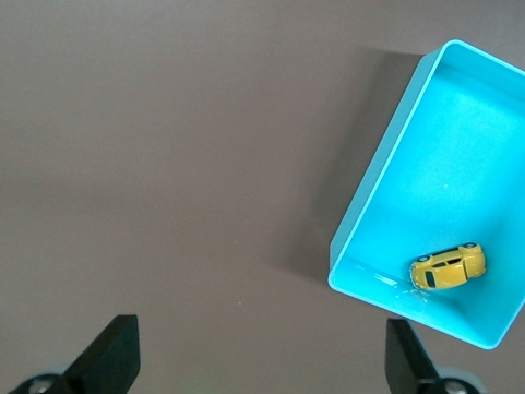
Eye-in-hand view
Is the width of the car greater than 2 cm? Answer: Yes
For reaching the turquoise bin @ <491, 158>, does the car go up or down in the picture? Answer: up
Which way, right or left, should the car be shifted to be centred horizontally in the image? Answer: left
